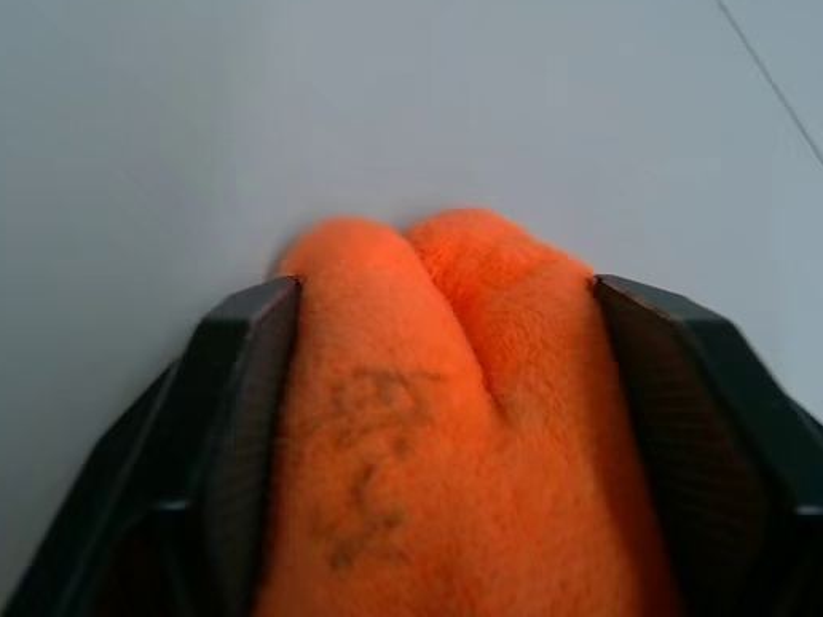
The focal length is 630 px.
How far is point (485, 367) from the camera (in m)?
0.09
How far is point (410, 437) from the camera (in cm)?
7.2
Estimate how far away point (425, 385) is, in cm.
7.7
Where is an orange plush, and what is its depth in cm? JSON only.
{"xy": [458, 469], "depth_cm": 7.2}
